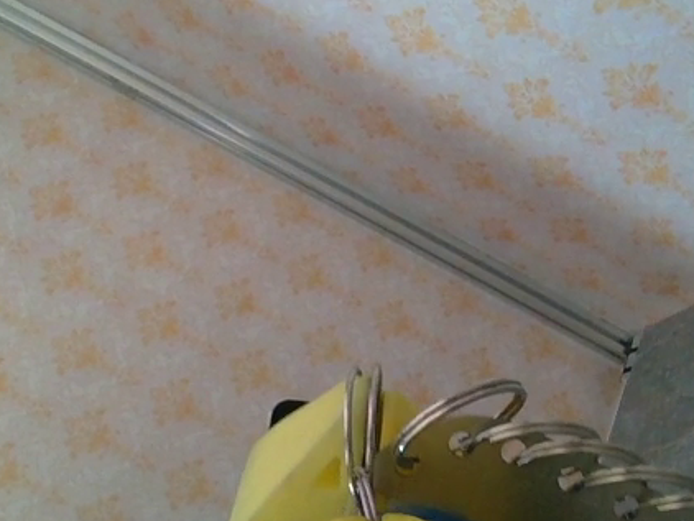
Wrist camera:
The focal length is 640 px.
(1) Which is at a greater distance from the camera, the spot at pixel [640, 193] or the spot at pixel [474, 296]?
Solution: spot at pixel [474, 296]
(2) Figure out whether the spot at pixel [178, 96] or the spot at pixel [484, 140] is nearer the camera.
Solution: spot at pixel [484, 140]
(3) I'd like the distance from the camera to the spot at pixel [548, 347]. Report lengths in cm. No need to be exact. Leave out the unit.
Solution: 84
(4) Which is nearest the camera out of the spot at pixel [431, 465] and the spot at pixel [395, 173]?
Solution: spot at pixel [431, 465]
